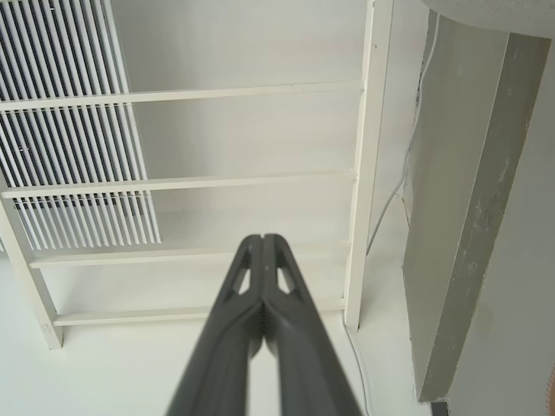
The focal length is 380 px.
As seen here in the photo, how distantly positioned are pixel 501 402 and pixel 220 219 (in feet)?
2.634

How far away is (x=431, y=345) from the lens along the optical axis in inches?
36.20

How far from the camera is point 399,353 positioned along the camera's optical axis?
1037 mm

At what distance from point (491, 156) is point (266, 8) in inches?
23.01

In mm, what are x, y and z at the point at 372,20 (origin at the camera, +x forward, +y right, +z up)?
(698, 174, 343)

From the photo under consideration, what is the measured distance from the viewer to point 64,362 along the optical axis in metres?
0.974

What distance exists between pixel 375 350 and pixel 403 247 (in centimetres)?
30.2

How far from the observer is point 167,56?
0.905 metres

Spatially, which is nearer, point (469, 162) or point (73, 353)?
point (469, 162)

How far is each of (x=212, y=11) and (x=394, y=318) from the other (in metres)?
0.924

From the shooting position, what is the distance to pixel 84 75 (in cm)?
72.7

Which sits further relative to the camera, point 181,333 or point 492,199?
point 181,333

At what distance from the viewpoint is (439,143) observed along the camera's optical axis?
848 millimetres

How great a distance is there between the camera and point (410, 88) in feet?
3.186

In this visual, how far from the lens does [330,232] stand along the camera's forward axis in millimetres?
1157

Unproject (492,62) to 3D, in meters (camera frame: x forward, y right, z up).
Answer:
(0.643, 0.359, 0.244)

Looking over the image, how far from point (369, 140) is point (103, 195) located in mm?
608

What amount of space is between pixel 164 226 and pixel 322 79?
61.0 cm

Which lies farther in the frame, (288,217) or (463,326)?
(288,217)

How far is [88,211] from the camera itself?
86.6 cm

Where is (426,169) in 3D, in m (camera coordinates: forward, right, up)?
(0.917, 0.355, 0.093)
